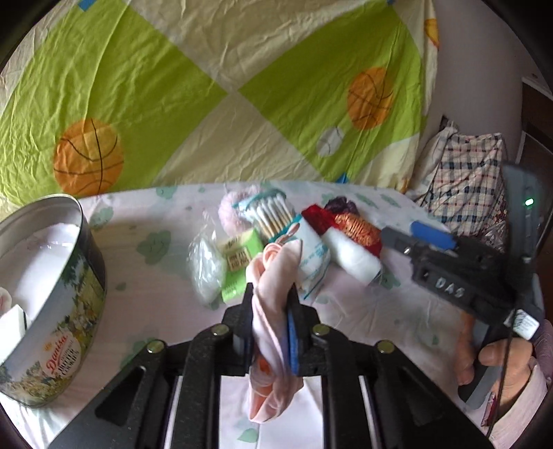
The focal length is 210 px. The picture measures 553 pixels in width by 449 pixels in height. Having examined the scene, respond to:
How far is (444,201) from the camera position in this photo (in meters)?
0.51

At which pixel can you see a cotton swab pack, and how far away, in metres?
(277,214), 0.214 metres

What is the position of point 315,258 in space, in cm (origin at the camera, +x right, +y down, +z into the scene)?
(4.5, 2.2, 20.9)

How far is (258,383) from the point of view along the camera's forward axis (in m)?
0.08

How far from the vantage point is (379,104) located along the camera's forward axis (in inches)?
14.16

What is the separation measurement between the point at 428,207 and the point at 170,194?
2.395 feet

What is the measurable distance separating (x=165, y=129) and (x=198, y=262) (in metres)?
0.24

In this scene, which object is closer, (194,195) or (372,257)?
(372,257)

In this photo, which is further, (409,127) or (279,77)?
(409,127)

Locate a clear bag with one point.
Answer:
(206, 273)

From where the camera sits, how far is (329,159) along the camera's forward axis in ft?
1.39

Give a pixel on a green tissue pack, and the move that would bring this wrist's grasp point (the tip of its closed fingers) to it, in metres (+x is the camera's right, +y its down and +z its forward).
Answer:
(238,263), offset (-0.027, -0.012, 0.050)

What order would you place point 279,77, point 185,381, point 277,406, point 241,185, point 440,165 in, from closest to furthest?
point 185,381, point 277,406, point 279,77, point 241,185, point 440,165

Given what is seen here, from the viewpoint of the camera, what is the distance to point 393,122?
1.309ft

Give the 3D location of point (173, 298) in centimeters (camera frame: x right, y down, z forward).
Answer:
(-9.1, 5.9, 17.9)

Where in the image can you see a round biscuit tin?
[69,283]

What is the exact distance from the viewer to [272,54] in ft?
0.79

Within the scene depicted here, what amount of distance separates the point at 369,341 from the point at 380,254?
0.491 ft

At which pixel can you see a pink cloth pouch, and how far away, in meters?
[273,287], 0.097 meters

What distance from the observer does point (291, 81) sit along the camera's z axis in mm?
295

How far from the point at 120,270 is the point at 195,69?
286 mm

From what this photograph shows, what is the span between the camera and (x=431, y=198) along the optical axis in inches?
21.35
